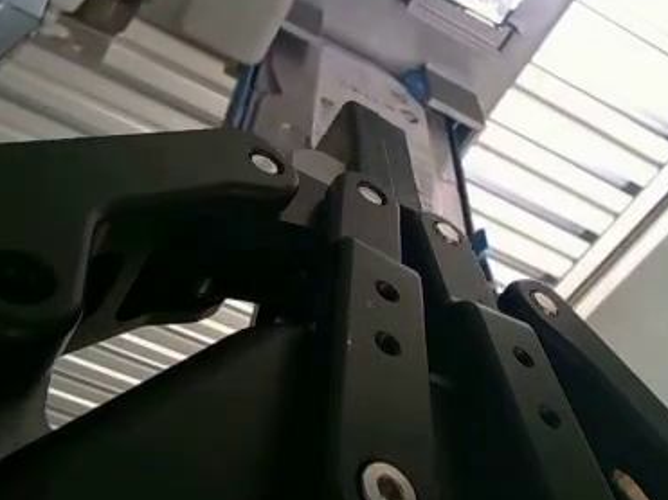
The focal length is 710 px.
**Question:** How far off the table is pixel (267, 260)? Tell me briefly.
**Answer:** Its height is 0.265 m.

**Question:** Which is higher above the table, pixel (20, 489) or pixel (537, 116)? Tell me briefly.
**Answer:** Pixel (20, 489) is higher.

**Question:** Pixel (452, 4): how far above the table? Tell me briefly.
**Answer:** It's 0.018 m up.

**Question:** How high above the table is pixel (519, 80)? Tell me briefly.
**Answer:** It's 0.000 m up.

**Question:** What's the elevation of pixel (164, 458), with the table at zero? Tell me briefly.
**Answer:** It's 0.311 m up.

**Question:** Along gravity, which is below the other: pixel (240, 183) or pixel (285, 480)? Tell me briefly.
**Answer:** It's pixel (240, 183).

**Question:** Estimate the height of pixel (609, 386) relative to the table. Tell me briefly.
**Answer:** Its height is 0.283 m.

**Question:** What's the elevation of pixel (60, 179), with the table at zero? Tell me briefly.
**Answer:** Its height is 0.280 m.

